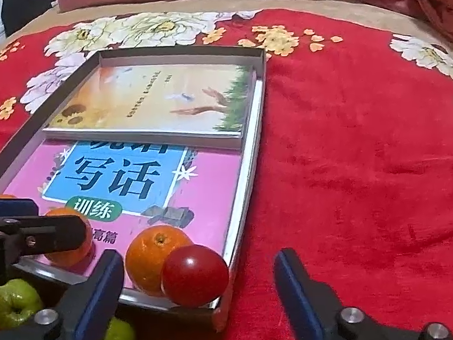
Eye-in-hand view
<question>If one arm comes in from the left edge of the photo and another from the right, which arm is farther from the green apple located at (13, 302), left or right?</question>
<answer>right</answer>
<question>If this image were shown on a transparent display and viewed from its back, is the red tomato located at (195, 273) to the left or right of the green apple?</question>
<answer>left</answer>
